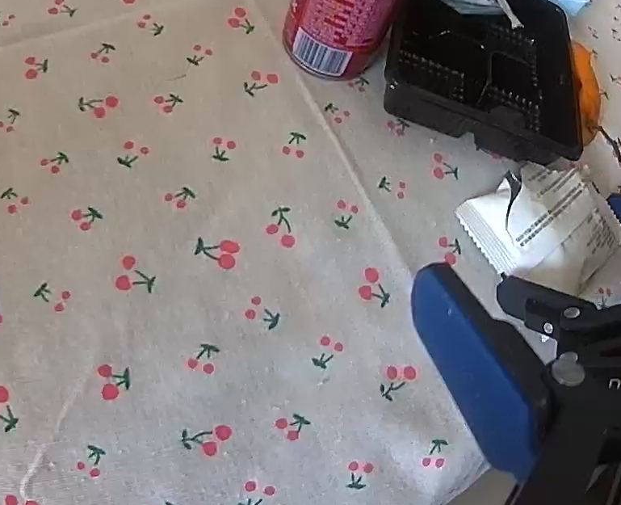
Which of the two, the spot at pixel (x=332, y=422) or the spot at pixel (x=484, y=187), is further from the camera?
Answer: spot at pixel (x=484, y=187)
Please report the distance between the lens and the spot at pixel (x=130, y=71). I need it in millimeters. Number only.
Answer: 211
how far the spot at pixel (x=332, y=422) from the spot at pixel (x=237, y=116)
I need it in millimeters. Number only.
Answer: 140
what's the real distance the spot at pixel (x=305, y=498) to the spot at pixel (x=295, y=159)
I need it in millimeters. Number only.
Answer: 145
From where this photo was taken, how far away is the spot at pixel (x=295, y=159)? I need it in millimeters. Number only.
Answer: 220
Which is nearest the camera out of the spot at pixel (x=237, y=116) and the spot at pixel (x=305, y=498)?
Answer: spot at pixel (x=305, y=498)
If I'm looking through this camera, how far away is the spot at pixel (x=454, y=477)? I need it in millimeters. Number only.
Answer: 194
